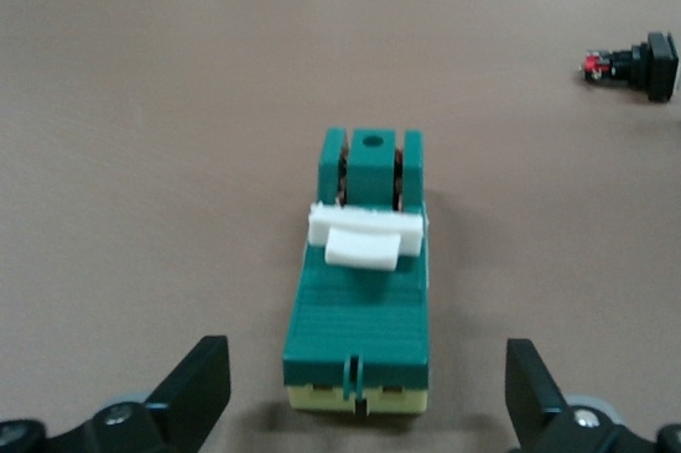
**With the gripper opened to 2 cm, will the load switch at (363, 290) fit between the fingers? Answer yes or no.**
No

